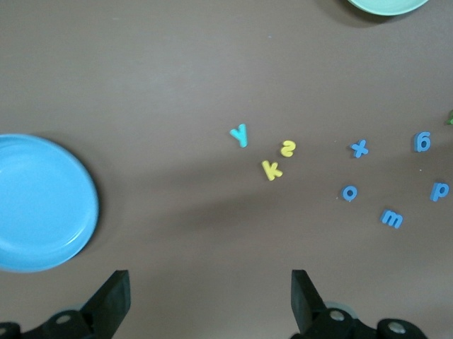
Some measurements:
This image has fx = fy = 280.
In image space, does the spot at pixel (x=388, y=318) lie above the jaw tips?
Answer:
no
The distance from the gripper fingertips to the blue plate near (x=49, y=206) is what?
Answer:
0.344 m
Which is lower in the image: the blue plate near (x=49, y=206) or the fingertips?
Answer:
the fingertips
